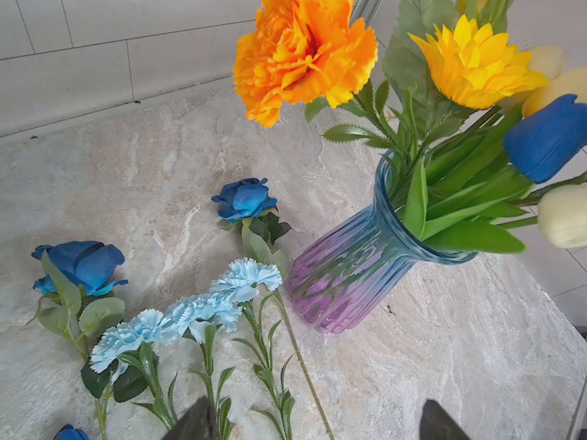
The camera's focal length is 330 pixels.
If a torch held at the camera lights two identical objects, which ends up lit more strongly, the blue tulip bud at x=548, y=137 or the blue-purple vase at x=348, y=281?
the blue tulip bud
To crop the blue-purple vase at x=348, y=281 out of this picture while leaving the blue tulip bud at x=548, y=137 in, which edge, right or left, should the crop come from?
left
Would the blue tulip bud at x=548, y=137 take up less of the picture if it were relocated to the blue-purple vase at x=348, y=281's position?
yes
To pan the camera from the blue-purple vase at x=348, y=281 toward the blue tulip bud at x=548, y=137, which way should it turn, left or right?
right
Trimming the picture strip by strip from its bottom, does the blue-purple vase at x=348, y=281 survive longer than the blue tulip bud at x=548, y=137?
no
